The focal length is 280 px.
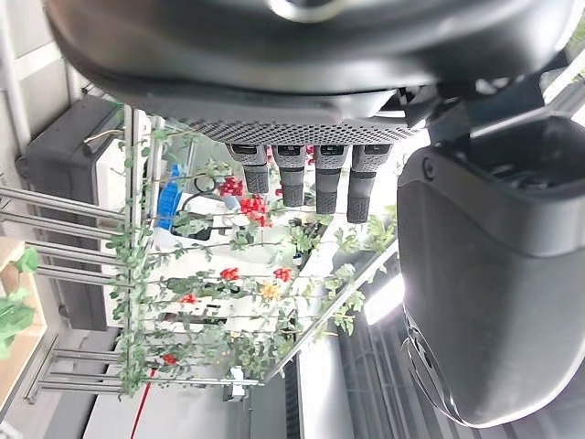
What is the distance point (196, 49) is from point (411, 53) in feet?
0.12

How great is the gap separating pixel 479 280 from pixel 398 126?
43mm

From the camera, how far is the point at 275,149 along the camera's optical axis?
14.1cm

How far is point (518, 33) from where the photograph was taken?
0.04 m

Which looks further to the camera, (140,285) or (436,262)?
(140,285)

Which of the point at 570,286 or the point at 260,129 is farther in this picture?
the point at 260,129

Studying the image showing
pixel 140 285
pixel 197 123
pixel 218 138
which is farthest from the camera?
pixel 140 285

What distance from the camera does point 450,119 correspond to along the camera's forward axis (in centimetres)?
6.1

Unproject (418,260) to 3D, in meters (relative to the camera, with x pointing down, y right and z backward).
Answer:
(0.010, 0.034, -0.086)

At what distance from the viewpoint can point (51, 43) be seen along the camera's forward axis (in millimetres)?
1152

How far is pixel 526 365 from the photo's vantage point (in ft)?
0.24

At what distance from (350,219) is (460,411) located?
0.11m

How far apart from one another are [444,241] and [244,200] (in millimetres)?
1064

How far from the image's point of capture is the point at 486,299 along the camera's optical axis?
6.8 centimetres

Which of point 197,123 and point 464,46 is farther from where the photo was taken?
point 197,123

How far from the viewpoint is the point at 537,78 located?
5.2cm

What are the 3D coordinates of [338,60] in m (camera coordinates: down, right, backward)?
(-0.029, 0.005, -0.048)

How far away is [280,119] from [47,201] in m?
1.37

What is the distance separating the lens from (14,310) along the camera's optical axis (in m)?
0.58

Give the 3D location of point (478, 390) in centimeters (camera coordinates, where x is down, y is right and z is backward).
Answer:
(5.3, 5.5, -9.1)

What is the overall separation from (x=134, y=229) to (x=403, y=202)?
1.01 meters

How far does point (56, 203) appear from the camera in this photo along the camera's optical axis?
103.6 centimetres

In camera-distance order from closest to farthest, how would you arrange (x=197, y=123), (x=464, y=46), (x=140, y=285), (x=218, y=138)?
(x=464, y=46), (x=197, y=123), (x=218, y=138), (x=140, y=285)
